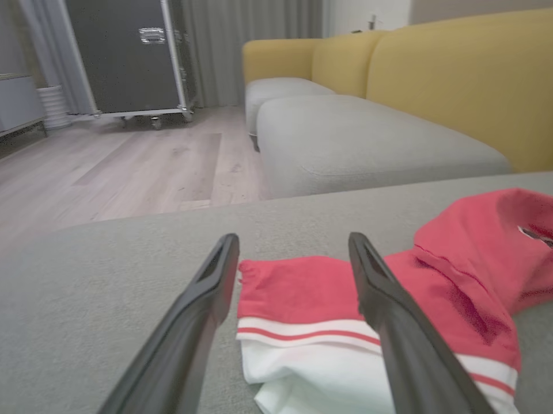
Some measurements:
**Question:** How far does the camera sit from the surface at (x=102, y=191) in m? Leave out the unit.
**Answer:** 1.39

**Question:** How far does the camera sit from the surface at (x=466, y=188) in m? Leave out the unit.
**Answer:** 0.42

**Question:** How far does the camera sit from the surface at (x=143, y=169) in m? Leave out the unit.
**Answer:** 1.63

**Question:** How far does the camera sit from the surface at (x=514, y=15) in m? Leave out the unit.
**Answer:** 0.74

